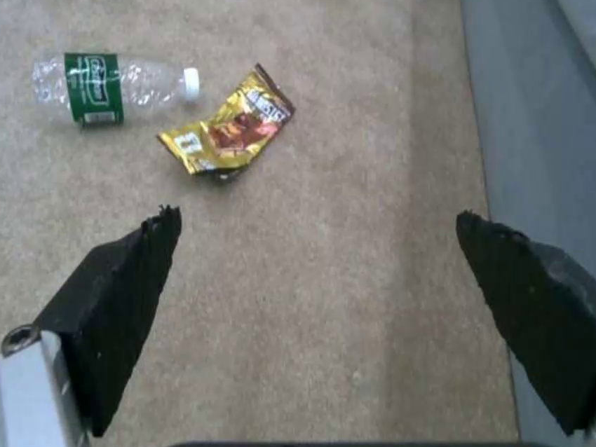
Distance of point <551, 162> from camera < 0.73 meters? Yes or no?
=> yes
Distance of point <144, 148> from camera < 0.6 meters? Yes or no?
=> yes
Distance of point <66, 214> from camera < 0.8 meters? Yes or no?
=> yes
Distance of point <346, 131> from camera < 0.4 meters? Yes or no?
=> no
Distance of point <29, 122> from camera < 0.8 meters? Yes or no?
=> yes
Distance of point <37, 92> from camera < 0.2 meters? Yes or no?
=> no
